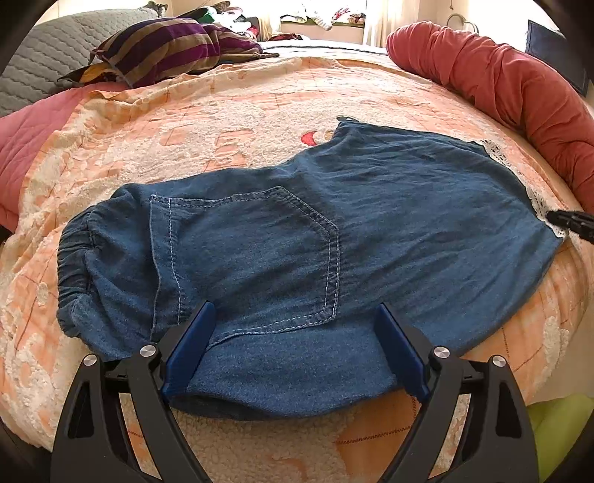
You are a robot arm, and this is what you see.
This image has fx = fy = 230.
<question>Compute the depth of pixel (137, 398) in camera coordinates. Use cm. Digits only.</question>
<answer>4.2</answer>
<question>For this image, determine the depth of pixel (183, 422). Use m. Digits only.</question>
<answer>0.080</answer>
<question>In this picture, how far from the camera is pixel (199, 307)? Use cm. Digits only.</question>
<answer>9.8</answer>
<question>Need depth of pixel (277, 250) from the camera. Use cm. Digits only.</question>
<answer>13.4</answer>
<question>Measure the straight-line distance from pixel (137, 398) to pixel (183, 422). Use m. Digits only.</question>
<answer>0.061</answer>
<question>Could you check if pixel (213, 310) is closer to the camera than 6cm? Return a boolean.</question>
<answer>False</answer>
